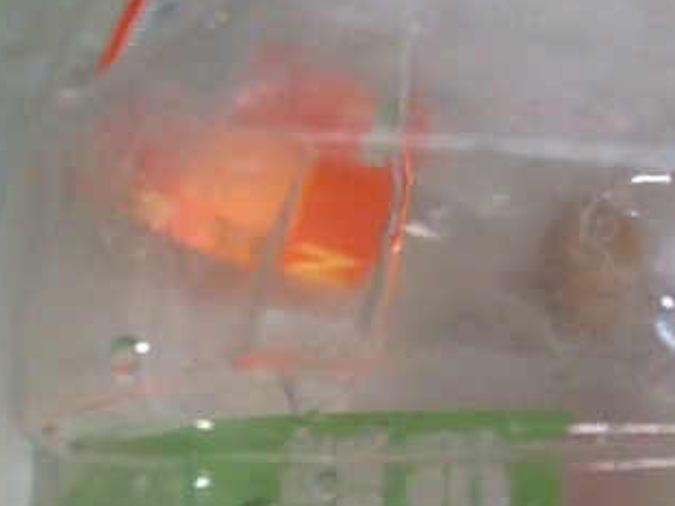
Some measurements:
[request] hey which is further back, pixel (18, 472) or pixel (109, 42)
[reply] pixel (109, 42)
[request] Can you tell how far pixel (9, 38) is from the camera?
[reply] 27.1 centimetres
[request] How far are pixel (61, 131) and pixel (105, 22) from each other?
[reply] 3.9 centimetres
[request] What depth does the camera see pixel (103, 40) at?
[reply] 27.7 centimetres
[request] depth of pixel (105, 22)
[reply] 27.9 centimetres
[request] Estimate the distance that separates pixel (9, 38) and pixel (109, 42).
[reply] 2.7 centimetres
[request] Tell me how far into the scene pixel (61, 131) sits, measured from the camera.
[reply] 26.4 centimetres
[request] Estimate depth: pixel (40, 194).
[reply] 25.5 centimetres
